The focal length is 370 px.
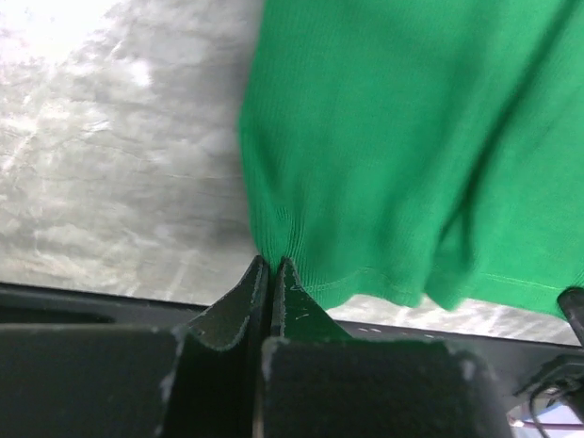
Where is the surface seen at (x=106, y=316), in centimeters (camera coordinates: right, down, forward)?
(-9.0, 4.8, 17.7)

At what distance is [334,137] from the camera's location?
0.450ft

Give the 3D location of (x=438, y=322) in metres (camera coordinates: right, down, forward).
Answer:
(0.106, 0.075, 0.265)

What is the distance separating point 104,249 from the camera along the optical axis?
153 mm

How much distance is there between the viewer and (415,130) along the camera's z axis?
0.143m

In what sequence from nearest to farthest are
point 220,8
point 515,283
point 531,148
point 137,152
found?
point 220,8, point 137,152, point 531,148, point 515,283

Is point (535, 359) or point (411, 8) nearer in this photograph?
point (411, 8)

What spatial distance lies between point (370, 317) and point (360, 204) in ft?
0.357

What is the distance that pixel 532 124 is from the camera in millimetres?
148

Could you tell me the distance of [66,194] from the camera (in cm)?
13.3

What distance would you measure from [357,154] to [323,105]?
2.5cm

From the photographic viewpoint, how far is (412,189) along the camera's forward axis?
0.517ft

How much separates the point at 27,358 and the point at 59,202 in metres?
0.121

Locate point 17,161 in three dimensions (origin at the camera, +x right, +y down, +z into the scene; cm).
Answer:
(-9.2, -1.9, 12.1)

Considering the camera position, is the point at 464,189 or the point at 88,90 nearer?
the point at 88,90

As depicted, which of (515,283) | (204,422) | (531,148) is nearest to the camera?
(204,422)

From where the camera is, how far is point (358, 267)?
0.175 meters

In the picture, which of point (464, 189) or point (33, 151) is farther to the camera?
point (464, 189)

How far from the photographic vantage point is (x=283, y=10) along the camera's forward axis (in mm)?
110

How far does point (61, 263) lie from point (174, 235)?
0.047 m

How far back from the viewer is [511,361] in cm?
34.6

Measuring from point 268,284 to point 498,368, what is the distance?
0.340m

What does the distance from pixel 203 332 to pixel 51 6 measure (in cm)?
9.6
